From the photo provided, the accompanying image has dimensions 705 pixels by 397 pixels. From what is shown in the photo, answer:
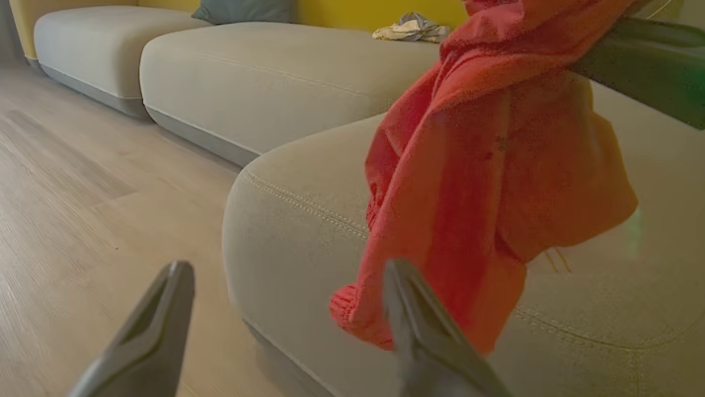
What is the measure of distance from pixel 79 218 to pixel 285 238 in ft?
2.800

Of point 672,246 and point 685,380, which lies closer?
point 685,380

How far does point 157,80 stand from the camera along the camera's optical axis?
156.8cm

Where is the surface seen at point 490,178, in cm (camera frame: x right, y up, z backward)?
(6.1, 0.9, -22.6)

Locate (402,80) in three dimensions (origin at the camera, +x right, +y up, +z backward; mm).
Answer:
(100, 245, -1035)

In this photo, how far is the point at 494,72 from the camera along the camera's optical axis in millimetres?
193

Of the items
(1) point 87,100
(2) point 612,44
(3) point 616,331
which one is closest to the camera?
(2) point 612,44

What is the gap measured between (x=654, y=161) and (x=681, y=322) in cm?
25.4

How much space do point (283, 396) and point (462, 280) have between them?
0.566m

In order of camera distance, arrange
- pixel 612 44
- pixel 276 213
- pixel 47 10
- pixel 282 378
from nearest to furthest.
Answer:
pixel 612 44, pixel 276 213, pixel 282 378, pixel 47 10

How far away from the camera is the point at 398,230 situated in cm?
22.2

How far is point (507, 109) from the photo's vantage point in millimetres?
217

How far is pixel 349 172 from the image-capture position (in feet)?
1.906

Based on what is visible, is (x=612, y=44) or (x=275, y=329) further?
(x=275, y=329)

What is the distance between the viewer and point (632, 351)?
379 mm

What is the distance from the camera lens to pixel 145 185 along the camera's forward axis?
1347mm

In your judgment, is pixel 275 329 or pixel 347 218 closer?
pixel 347 218

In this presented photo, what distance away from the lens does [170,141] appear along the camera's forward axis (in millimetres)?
1662

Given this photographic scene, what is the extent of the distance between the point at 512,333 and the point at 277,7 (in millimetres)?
1601

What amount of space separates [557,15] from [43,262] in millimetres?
1120

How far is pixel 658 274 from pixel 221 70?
1154 mm

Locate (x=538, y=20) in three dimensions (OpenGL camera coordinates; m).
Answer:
(0.068, 0.066, -0.190)

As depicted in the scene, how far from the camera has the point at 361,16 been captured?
162.2cm
